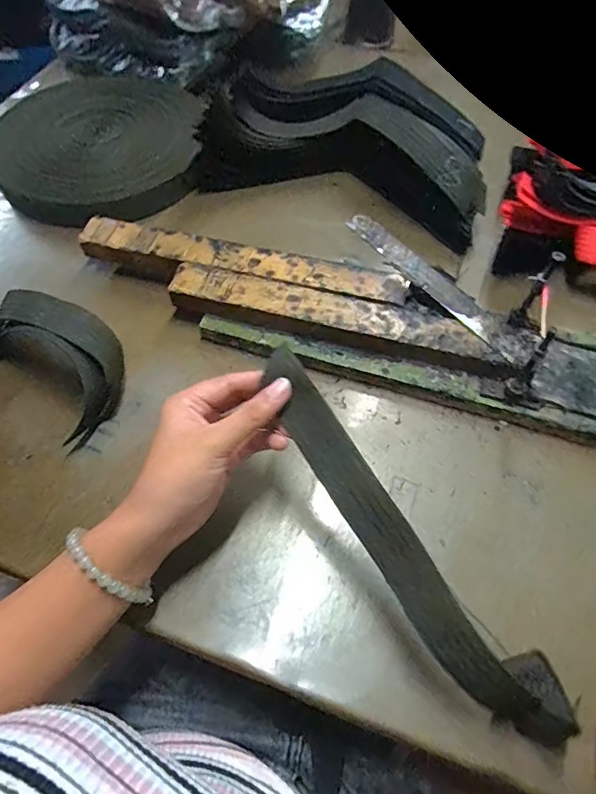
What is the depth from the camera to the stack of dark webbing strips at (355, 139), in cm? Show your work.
Opposite edges: (200, 125), (485, 195)
Physical span across the view ≈ 35.8 cm
Apparent span = √((485 − 200)² + (195 − 125)²) = 293 px
Focal length ≈ 470 px
Distance from the camera = focal length × physical span ÷ apparent span = 470 × 35.8 ÷ 293 = 57.4 cm
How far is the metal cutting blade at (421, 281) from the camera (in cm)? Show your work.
Opposite edges: (352, 217), (486, 327)
Physical span across the view ≈ 16.0 cm
Apparent span = √((486 − 352)² + (327 − 217)²) = 173 px
Distance from the camera = focal length × physical span ÷ apparent span = 470 × 16.0 ÷ 173 = 43.5 cm
